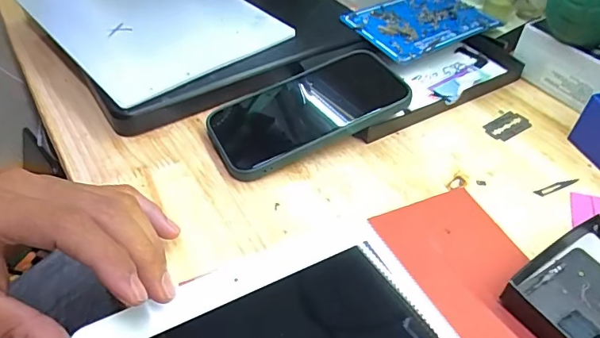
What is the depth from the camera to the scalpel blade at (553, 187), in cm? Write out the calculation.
Edge pixels: (536, 194), (578, 178)
Physical size across the view ≈ 3.1 cm
Size in pixels = √((578 - 536)² + (194 - 178)²) = 45 px
Focal length ≈ 450 px
Distance from the camera = focal length · physical size / size in pixels = 450 · 3.1 / 45 = 31.0 cm
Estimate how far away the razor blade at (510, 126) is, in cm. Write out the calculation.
Edge pixels: (489, 136), (524, 116)
Physical size across the view ≈ 3.2 cm
Size in pixels = √((524 - 489)² + (136 - 116)²) = 40 px
Distance from the camera = focal length · physical size / size in pixels = 450 · 3.2 / 40 = 36.0 cm
